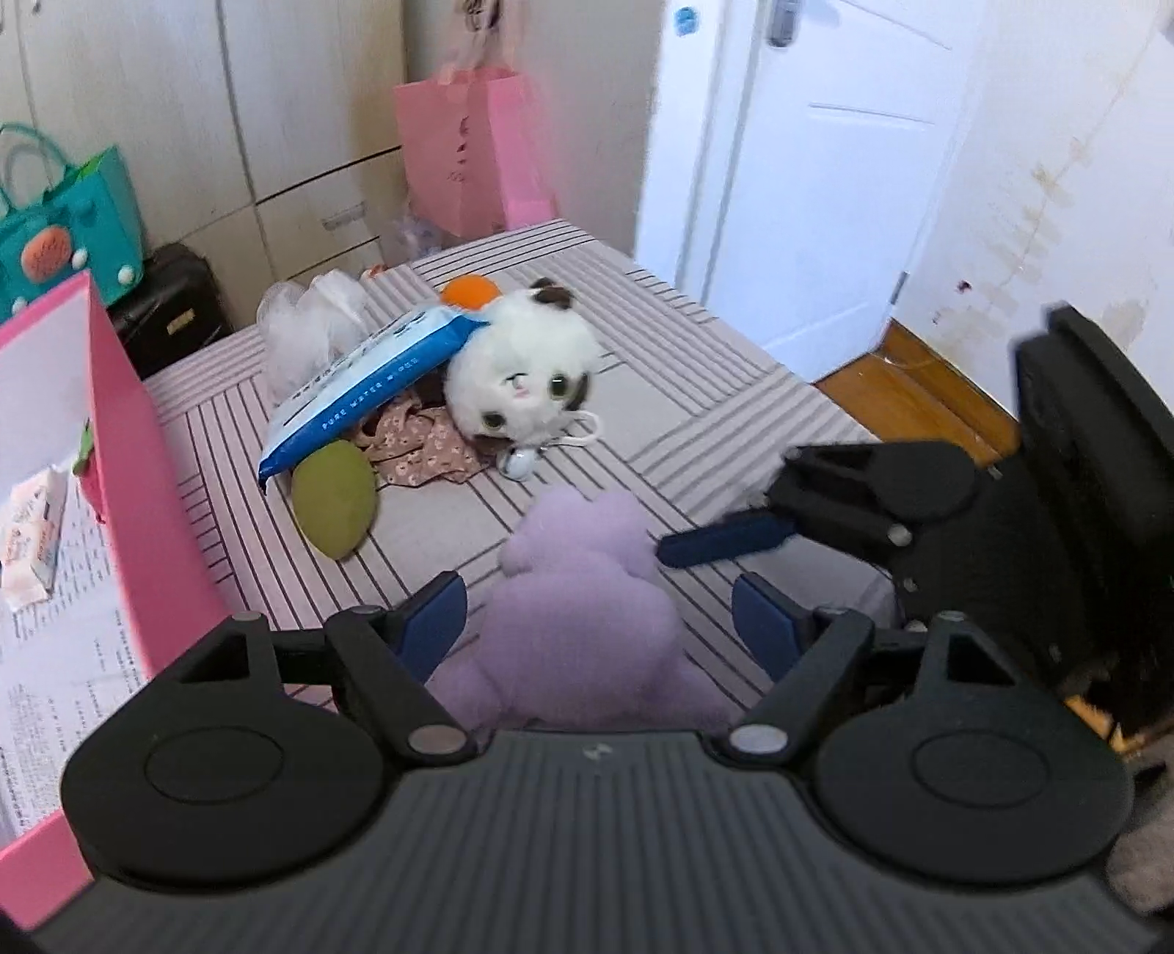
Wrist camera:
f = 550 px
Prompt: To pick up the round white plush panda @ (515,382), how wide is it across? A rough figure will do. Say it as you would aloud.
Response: Fifty-seven millimetres.

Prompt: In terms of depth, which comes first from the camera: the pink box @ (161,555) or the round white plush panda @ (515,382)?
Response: The pink box.

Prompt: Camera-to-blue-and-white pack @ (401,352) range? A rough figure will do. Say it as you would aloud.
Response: Two hundred twenty-two millimetres.

